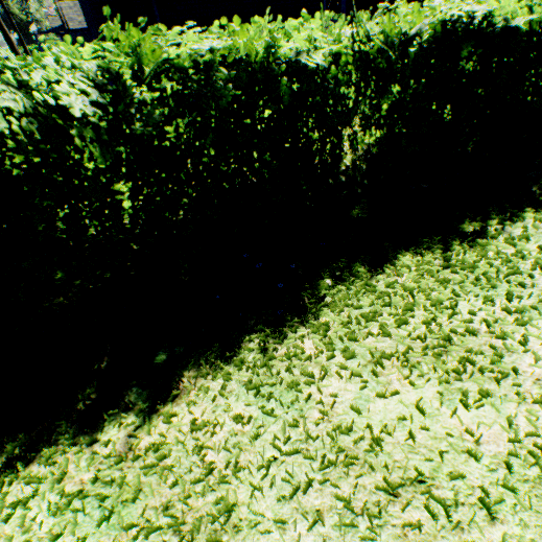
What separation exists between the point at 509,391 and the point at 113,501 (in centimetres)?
313

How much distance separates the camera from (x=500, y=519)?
1.97 meters

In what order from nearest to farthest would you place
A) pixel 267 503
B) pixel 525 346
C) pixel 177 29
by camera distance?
pixel 267 503 < pixel 525 346 < pixel 177 29

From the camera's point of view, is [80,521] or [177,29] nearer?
[80,521]

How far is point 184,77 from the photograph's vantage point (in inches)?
145

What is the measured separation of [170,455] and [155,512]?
1.28 ft

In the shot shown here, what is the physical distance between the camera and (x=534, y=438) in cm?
232

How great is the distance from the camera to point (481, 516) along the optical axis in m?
2.00

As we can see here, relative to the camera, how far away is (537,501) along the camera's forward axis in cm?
202

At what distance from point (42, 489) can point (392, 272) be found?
3879mm

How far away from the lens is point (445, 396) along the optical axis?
2.65m

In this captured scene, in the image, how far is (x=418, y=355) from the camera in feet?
9.66

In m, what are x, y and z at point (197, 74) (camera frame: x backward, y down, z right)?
(-3.65, -2.07, -0.77)

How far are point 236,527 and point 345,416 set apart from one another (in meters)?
1.09

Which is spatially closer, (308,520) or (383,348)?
(308,520)

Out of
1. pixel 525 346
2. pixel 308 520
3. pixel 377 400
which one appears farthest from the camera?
pixel 525 346

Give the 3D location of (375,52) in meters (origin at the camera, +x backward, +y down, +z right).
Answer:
(-4.67, -2.98, 1.45)

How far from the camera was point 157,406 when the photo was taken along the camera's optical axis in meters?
2.95

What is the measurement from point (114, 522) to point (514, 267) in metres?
4.50

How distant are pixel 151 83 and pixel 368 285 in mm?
3160

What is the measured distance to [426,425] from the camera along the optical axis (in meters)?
2.48

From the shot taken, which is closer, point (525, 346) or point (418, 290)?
point (525, 346)

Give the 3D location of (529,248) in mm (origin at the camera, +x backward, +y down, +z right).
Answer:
(-4037, -271, 3196)
